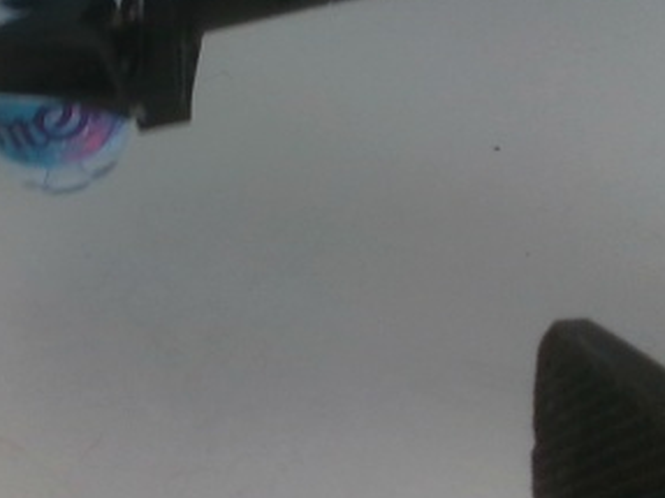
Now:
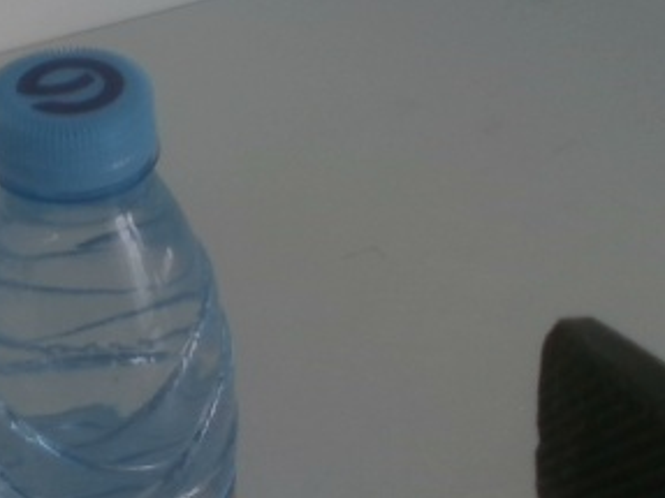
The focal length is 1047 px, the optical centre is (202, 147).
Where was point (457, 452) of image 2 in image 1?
[264, 204]
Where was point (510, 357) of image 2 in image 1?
[301, 142]
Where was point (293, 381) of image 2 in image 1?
[164, 170]
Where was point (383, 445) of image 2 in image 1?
[219, 204]
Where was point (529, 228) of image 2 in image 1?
[321, 49]
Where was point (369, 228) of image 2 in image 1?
[214, 59]
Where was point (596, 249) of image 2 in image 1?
[364, 61]
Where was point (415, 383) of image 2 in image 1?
[241, 164]
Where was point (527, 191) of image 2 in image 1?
[322, 21]
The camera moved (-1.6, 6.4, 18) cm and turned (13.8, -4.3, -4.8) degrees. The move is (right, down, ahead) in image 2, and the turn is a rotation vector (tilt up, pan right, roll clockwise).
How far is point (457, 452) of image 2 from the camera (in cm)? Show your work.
Match in image 1: (264, 204)
Lens distortion: small
Without the rotation = (264, 204) rotated by (-13.8, 4.3, 4.8) degrees = (332, 475)
Disparity in x = 332 − 457 = -125 px
Pixels from centre = 332 − 202 = 130 px
Depth = (focal length × move right − pixels from centre × move ahead) ÷ disparity = (1047 × (-1.6) − 130 × 18) ÷ (-125) = (-1675.2 − 2340) ÷ (-125) = -4015.2 ÷ (-125) = 32.1 cm
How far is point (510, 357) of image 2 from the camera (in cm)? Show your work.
Match in image 1: (301, 142)
Lens distortion: small
Without the rotation = (301, 142) rotated by (-13.8, 4.3, 4.8) degrees = (375, 412)
Disparity in x = 375 − 510 = -135 px
Pixels from centre = 375 − 202 = 173 px
Depth = (focal length × move right − pixels from centre × move ahead) ÷ disparity = (1047 × (-1.6) − 173 × 18) ÷ (-135) = (-1675.2 − 3114) ÷ (-135) = -4789.2 ÷ (-135) = 35.5 cm
